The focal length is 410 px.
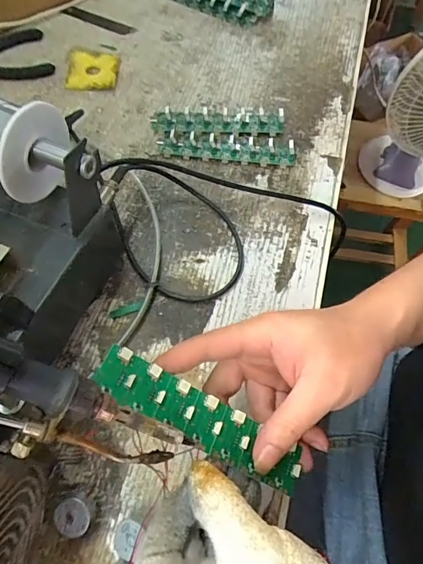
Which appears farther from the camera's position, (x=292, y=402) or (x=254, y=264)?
(x=254, y=264)

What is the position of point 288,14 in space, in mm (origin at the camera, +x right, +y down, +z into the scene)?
(97, -337, 516)

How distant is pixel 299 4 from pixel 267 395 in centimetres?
51.0

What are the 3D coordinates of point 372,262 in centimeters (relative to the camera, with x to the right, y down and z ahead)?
(41.6, -4.9, 106.2)

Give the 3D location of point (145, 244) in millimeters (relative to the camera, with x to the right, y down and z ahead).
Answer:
(-60, -34, 371)

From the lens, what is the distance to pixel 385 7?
4.073 feet

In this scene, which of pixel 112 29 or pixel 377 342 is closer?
pixel 377 342

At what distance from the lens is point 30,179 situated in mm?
271

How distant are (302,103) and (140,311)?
298 mm

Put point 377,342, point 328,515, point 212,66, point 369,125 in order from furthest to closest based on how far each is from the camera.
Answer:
1. point 369,125
2. point 212,66
3. point 328,515
4. point 377,342

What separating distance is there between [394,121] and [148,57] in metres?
0.391

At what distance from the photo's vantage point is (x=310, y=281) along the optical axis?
1.192ft

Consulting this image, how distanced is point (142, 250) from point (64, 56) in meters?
0.274

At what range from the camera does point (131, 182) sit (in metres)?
0.400

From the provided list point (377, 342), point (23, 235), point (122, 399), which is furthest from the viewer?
point (23, 235)

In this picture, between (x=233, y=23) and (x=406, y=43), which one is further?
(x=406, y=43)

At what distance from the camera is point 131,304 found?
347 millimetres

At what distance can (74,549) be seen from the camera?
0.882ft

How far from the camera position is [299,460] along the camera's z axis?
10.25 inches

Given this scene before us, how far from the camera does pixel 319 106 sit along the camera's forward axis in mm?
454

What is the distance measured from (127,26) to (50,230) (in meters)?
0.339

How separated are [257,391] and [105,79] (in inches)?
14.75

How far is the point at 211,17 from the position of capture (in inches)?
20.30
